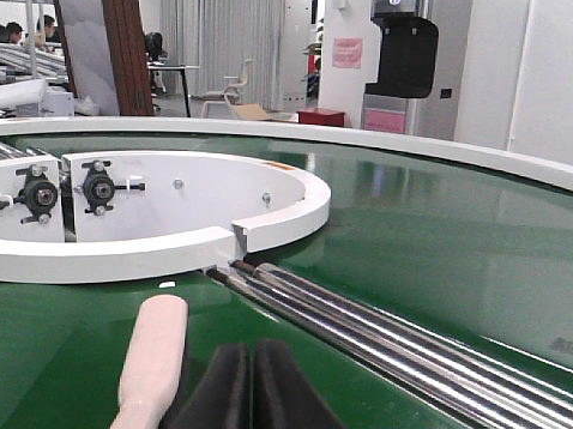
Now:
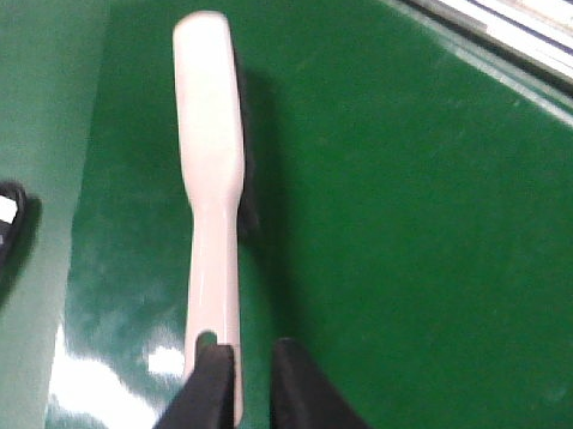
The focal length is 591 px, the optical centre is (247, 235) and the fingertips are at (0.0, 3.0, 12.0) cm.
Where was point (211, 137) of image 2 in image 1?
[155, 361]
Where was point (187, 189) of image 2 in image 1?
[120, 392]
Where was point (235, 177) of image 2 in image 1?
[168, 387]
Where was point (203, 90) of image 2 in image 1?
[156, 332]
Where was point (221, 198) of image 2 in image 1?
[152, 397]
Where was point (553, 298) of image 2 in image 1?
out of view
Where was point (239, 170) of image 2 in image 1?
[173, 384]
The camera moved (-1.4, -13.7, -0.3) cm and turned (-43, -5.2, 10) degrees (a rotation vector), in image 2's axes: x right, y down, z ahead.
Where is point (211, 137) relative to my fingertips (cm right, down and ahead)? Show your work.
In image 1: (155, 361)
Lens distortion: small
Without the rotation = (155, 361) rotated by (43, 5.2, -10) degrees = (186, -104)
Shift in y = -104 − 137 = -241 px
Pixels from centre = -104 − 235 = -339 px
Depth = (focal length × move down − pixels from centre × move ahead) ÷ shift = (591 × (-13.7) − (-339) × (-0.3)) ÷ (-241) = (-8096.7 − 101.7) ÷ (-241) = -8198.4 ÷ (-241) = 34.0 cm
Right of the camera = (x − centre x) × depth ÷ focal length = (211 − 247) × 34.0 ÷ 591 = -2.1 cm
Down from the camera = (y − centre y) × depth ÷ focal length = (137 − 235) × 34.0 ÷ 591 = -5.6 cm
Offset = (right, down, depth) − fingertips = (-2.1, -5.6, 34.0) − (0.0, 3.0, 12.0) = (-2.1, -8.6, 22.0) cm
Would the fingertips close on that exact spot? no
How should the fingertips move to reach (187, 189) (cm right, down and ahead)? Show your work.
In image 1: (120, 392)
Lens distortion: small
Without the rotation = (120, 392) rotated by (43, 5.2, -10) degrees = (158, -60)
Shift in y = -60 − 189 = -249 px
Pixels from centre = -60 − 235 = -295 px
Depth = (focal length × move down − pixels from centre × move ahead) ÷ shift = (591 × (-13.7) − (-295) × (-0.3)) ÷ (-249) = (-8096.7 − 88.5) ÷ (-249) = -8185.2 ÷ (-249) = 32.9 cm
Right of the camera = (x − centre x) × depth ÷ focal length = (187 − 247) × 32.9 ÷ 591 = -3.3 cm
Down from the camera = (y − centre y) × depth ÷ focal length = (189 − 235) × 32.9 ÷ 591 = -2.6 cm
Offset = (right, down, depth) − fingertips = (-3.3, -2.6, 32.9) − (0.0, 3.0, 12.0) = (-3.3, -5.6, 20.9) cm
Would the fingertips close on that exact spot? no
